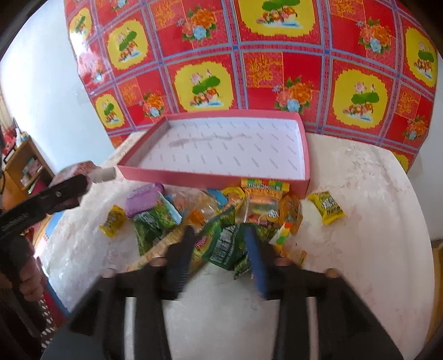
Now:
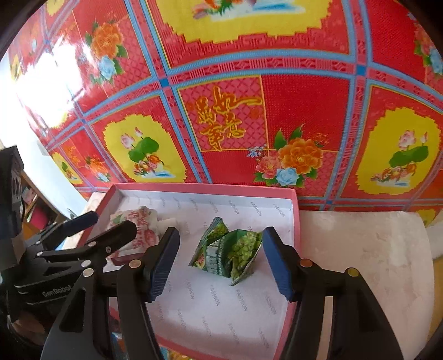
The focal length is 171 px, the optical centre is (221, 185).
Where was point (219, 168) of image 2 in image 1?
[254, 98]
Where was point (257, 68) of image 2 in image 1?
[281, 48]
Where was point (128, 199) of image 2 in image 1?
[174, 128]
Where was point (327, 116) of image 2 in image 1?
[312, 72]
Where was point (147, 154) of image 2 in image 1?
[208, 88]
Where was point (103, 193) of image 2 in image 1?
[144, 131]
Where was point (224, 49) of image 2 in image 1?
[268, 39]
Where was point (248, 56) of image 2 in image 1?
[277, 43]
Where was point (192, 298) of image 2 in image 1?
[238, 166]
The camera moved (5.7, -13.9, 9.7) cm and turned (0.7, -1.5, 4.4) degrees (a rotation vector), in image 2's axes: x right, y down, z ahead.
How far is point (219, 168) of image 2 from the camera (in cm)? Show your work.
Match in image 1: (254, 98)
Lens distortion: too large to triangulate
Depth by eye: about 17.6 cm
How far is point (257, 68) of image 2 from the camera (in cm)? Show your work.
Match in image 1: (281, 48)
Lens distortion: too large to triangulate
Depth by eye: about 9.3 cm
